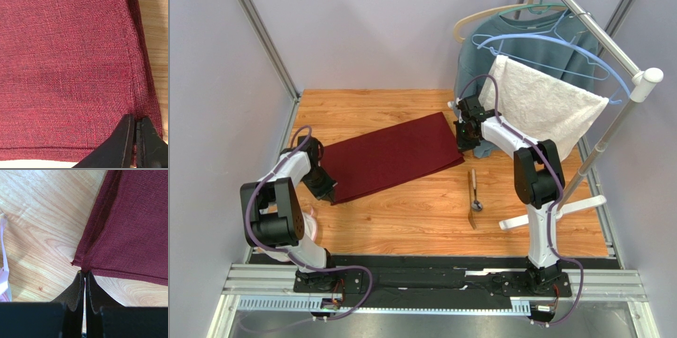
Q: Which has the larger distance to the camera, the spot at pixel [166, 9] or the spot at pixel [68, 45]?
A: Looks like the spot at pixel [68, 45].
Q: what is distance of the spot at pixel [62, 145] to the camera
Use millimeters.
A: Approximately 197 mm.
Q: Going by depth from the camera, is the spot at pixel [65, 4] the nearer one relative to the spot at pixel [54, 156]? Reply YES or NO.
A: YES
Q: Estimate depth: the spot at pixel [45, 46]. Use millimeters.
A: Maybe 176 mm.
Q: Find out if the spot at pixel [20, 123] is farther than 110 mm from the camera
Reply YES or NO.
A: YES
